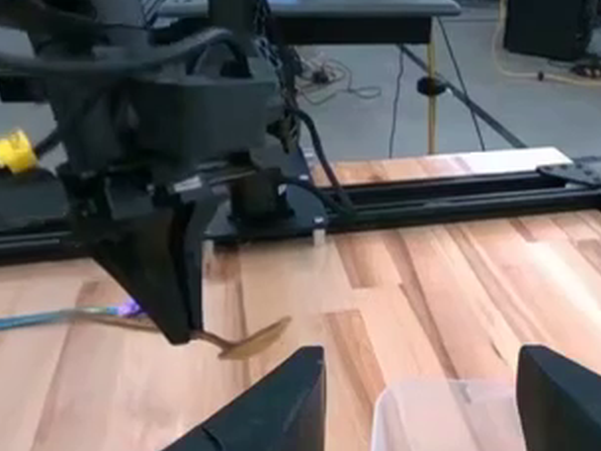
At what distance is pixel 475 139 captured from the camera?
3233 millimetres

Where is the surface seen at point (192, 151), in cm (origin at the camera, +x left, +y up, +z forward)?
(4.7, 3.3, 29.2)

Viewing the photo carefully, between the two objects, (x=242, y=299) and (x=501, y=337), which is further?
(x=242, y=299)

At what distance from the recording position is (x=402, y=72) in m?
3.96

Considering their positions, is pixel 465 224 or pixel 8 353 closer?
pixel 8 353

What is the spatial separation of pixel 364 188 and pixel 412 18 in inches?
18.21

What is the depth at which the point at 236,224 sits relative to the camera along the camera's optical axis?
65.7cm

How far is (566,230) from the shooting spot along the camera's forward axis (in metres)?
0.66

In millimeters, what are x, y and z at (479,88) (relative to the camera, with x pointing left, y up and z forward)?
(-1196, 913, 4174)

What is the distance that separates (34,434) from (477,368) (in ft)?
1.03

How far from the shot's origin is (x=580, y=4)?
446.7 centimetres

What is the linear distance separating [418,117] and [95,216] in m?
3.29

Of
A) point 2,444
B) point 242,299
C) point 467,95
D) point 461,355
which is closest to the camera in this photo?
point 2,444

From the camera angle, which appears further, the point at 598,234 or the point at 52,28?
the point at 598,234

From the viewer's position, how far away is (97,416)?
0.45 metres

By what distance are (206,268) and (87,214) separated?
0.32 m

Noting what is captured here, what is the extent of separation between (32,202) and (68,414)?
9.04 inches

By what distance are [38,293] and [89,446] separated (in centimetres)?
21.1

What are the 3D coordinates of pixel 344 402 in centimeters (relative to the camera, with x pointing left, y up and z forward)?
(-3.3, -12.7, 44.9)

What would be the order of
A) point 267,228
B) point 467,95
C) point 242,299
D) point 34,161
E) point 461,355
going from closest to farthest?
point 34,161
point 461,355
point 242,299
point 267,228
point 467,95

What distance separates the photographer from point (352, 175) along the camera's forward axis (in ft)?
2.56

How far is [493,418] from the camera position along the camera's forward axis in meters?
0.43

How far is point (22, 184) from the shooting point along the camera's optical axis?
0.906 ft
